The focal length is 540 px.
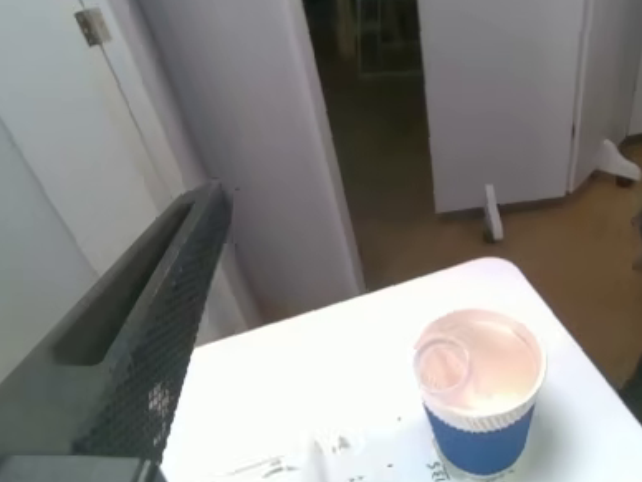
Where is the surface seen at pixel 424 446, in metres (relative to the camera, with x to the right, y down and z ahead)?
(0.070, 0.138, 0.357)

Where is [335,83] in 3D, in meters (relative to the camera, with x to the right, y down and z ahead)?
(0.071, -0.738, 2.519)

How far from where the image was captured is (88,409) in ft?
0.245

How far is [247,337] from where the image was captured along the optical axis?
468mm

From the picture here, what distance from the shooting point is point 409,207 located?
5.679 feet

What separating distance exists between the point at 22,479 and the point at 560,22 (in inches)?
55.95

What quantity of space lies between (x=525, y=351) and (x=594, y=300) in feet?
3.701

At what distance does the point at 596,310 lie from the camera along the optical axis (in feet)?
4.069

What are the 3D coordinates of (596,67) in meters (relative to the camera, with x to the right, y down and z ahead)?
(0.727, -0.460, 1.327)

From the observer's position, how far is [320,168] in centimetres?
104.6

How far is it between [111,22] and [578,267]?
119.3cm

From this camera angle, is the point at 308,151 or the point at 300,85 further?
the point at 308,151

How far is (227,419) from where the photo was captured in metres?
0.409

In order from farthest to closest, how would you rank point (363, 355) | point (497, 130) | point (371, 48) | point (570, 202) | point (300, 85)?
point (371, 48) > point (570, 202) > point (497, 130) > point (300, 85) > point (363, 355)

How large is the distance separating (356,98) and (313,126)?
4.816 ft

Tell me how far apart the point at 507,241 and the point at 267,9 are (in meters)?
0.954

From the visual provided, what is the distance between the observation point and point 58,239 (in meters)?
1.210

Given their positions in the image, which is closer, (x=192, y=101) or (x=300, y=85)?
(x=300, y=85)

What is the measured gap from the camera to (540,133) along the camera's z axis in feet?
4.602

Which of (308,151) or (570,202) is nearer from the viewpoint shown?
(308,151)

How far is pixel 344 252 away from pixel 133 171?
473mm

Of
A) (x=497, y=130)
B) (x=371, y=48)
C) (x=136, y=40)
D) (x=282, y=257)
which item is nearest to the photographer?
(x=136, y=40)

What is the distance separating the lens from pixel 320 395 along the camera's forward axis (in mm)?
409
